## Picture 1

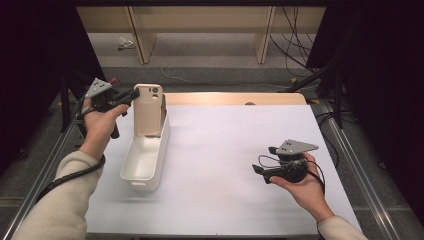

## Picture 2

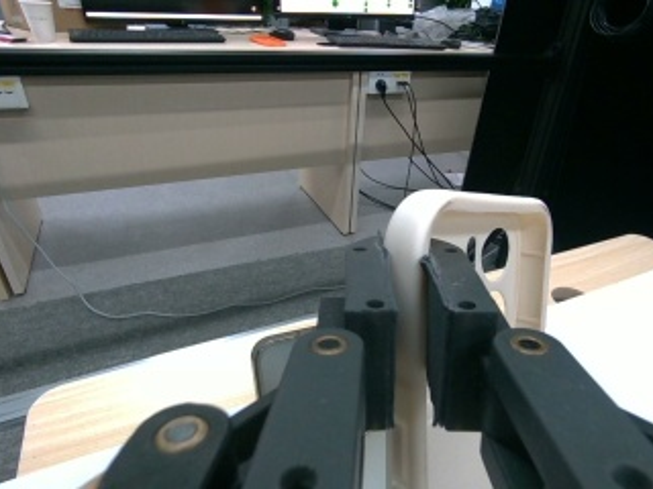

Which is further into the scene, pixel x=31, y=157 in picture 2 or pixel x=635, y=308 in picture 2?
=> Pixel x=31, y=157 in picture 2
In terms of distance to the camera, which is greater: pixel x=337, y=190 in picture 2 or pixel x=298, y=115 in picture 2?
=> Pixel x=337, y=190 in picture 2
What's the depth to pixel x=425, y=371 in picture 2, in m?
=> 0.1 m
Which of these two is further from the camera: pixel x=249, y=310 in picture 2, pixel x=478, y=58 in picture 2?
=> Pixel x=249, y=310 in picture 2
